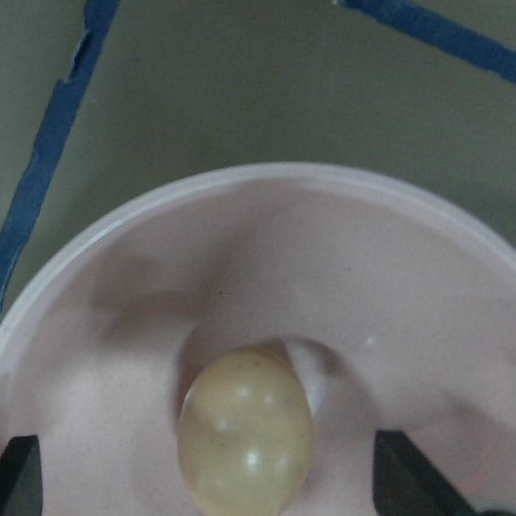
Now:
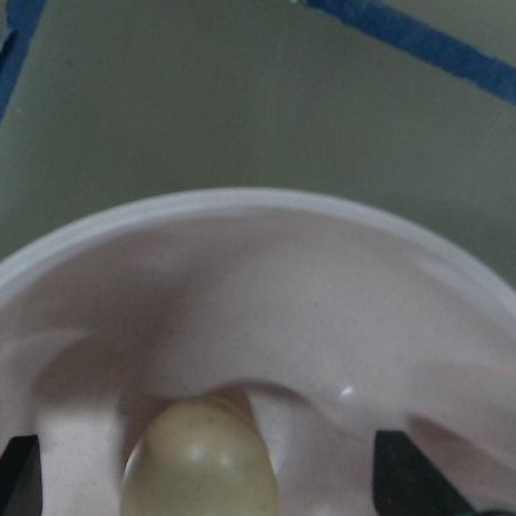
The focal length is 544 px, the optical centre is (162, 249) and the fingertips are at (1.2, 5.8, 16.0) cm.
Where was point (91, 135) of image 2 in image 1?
[154, 121]
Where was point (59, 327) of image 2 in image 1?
[125, 287]
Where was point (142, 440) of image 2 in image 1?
[193, 388]
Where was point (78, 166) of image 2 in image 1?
[143, 147]
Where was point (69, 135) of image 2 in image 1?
[136, 121]
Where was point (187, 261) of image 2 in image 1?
[236, 229]
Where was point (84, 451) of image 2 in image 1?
[144, 394]
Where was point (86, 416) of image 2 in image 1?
[147, 363]
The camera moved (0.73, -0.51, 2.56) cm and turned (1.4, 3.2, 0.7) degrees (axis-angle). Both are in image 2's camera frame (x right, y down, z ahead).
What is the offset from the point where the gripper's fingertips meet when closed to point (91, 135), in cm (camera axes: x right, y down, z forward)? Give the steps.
In image 1: (154, 121)
Lens distortion: small
With the camera's turn undone = (154, 121) rotated by (-1.4, -3.2, -0.7) degrees = (122, 135)
Parallax in x = 122 - 91 = 31 px
Pixels from centre = 122 - 162 = -40 px
Depth = (focal length · move right - pixels from centre · move ahead) / parallax = (544 · 0.73 - (-40) · 2.56) / 31 = (397.12 - (-102.4)) / 31 = 499.52 / 31 = 16.1 cm
Right of the camera = (x - centre x) · depth / focal length = (91 - 162) · 16.1 / 544 = -2.1 cm
Down from the camera = (y - centre y) · depth / focal length = (135 - 249) · 16.1 / 544 = -3.4 cm
Offset = (right, down, depth) - fingertips = (-2.1, -3.4, 16.1) - (1.2, 5.8, 16.0) = (-3.3, -9.2, 0.1) cm
Between the fingers? no
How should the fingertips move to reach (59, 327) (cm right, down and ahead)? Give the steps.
In image 1: (125, 287)
Lens distortion: small
With the camera's turn undone = (125, 287) rotated by (-1.4, -3.2, -0.7) degrees = (95, 301)
Parallax in x = 95 - 59 = 36 px
Pixels from centre = 95 - 162 = -67 px
Depth = (focal length · move right - pixels from centre · move ahead) / parallax = (544 · 0.73 - (-67) · 2.56) / 36 = (397.12 - (-171.52)) / 36 = 568.64 / 36 = 15.8 cm
Right of the camera = (x - centre x) · depth / focal length = (59 - 162) · 15.8 / 544 = -3.0 cm
Down from the camera = (y - centre y) · depth / focal length = (327 - 249) · 15.8 / 544 = 2.3 cm
Offset = (right, down, depth) - fingertips = (-3.0, 2.3, 15.8) - (1.2, 5.8, 16.0) = (-4.2, -3.5, -0.2) cm
Between the fingers? no
